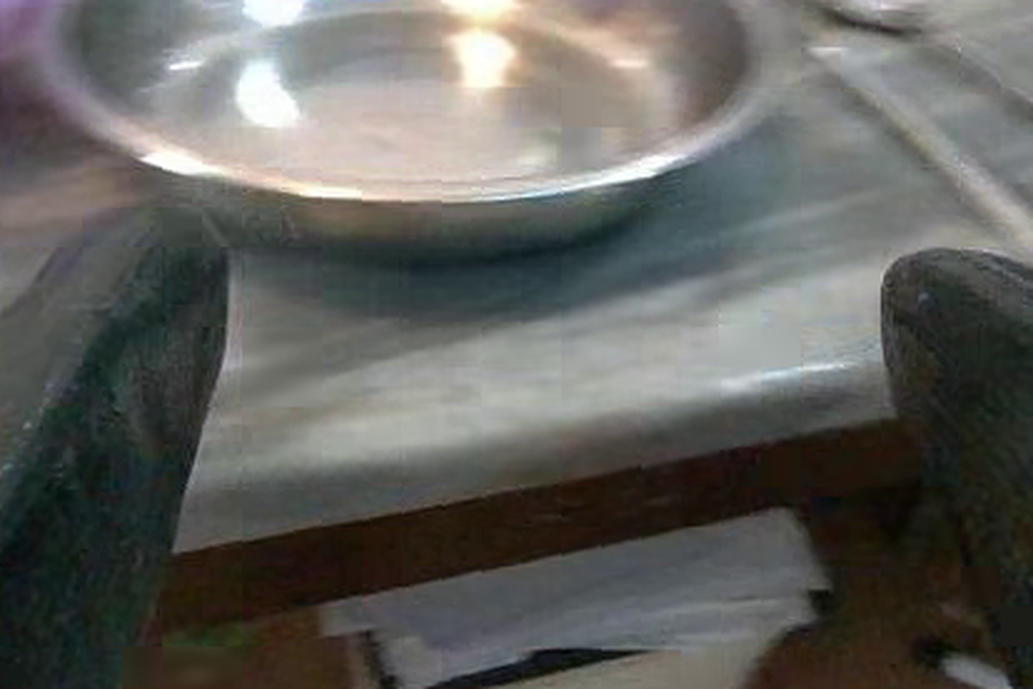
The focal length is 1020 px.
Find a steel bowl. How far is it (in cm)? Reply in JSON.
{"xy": [462, 76], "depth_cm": 24.9}
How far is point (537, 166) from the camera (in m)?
0.225
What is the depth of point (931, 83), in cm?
26.9
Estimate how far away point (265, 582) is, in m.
0.157
